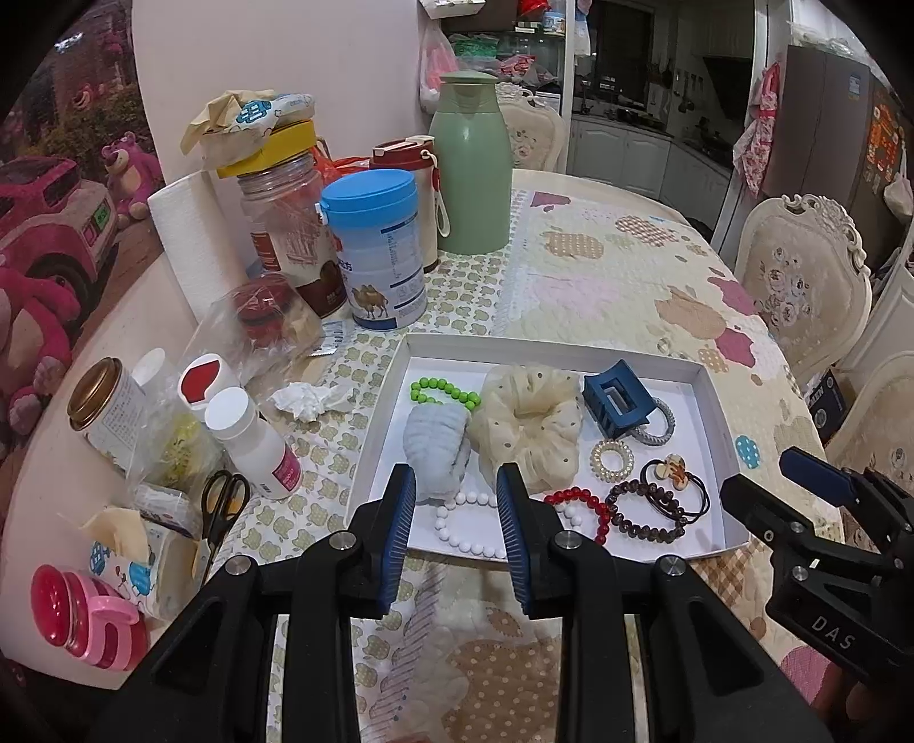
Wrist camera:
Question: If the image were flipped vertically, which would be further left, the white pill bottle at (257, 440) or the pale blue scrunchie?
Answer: the white pill bottle

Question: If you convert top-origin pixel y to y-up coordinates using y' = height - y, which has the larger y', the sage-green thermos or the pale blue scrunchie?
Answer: the sage-green thermos

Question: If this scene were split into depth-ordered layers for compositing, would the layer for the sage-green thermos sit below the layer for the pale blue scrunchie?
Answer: yes

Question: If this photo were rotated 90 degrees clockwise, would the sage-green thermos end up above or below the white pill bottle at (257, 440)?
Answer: below

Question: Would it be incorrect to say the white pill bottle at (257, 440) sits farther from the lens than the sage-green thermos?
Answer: yes

